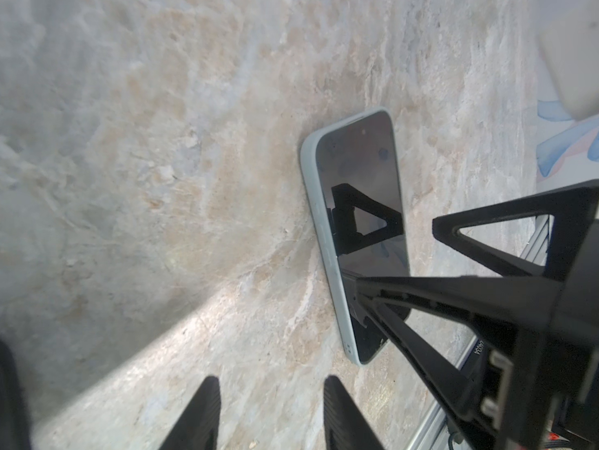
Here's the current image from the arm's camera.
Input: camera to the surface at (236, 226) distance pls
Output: That's 12.7 centimetres.
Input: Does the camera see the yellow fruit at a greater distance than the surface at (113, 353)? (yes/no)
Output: There isn't a yellow fruit in this view.
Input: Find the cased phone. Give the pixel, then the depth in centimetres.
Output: (356, 219), 17.0 centimetres
